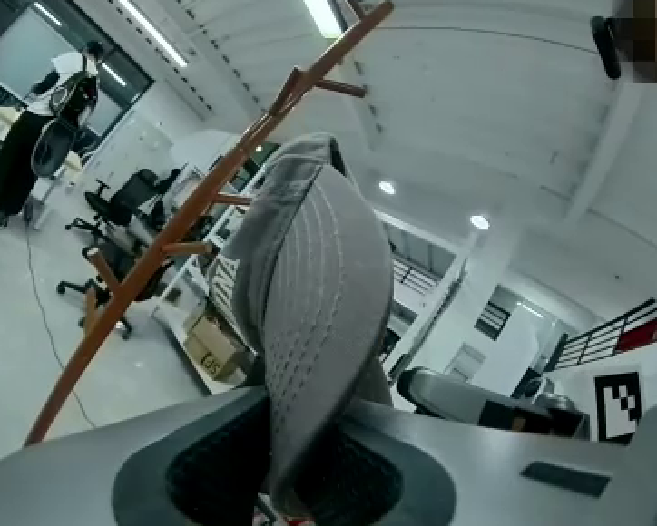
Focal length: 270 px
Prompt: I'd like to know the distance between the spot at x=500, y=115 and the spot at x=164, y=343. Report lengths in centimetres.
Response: 325 cm.

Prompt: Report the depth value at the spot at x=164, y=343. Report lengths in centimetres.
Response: 210 cm.

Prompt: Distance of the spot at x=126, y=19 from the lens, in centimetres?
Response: 262 cm.

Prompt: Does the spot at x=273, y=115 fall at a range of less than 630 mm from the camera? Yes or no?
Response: Yes.

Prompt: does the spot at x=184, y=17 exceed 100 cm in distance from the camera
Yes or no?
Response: Yes.

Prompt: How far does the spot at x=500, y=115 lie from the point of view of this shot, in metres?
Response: 1.74 m.

